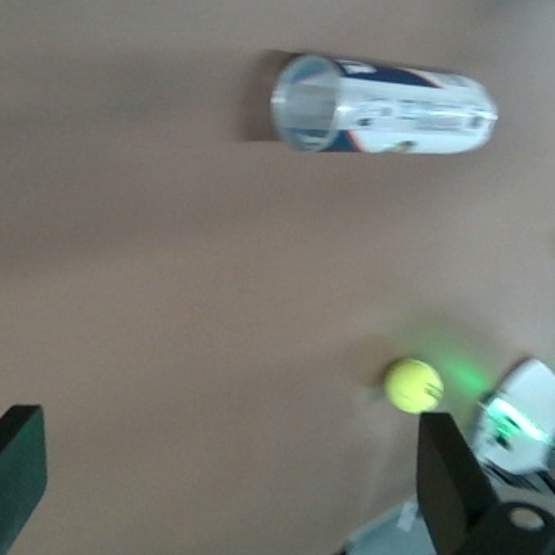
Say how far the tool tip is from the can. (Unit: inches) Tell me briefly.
The Euclidean distance from the gripper fingertips to the can is 13.5 in.
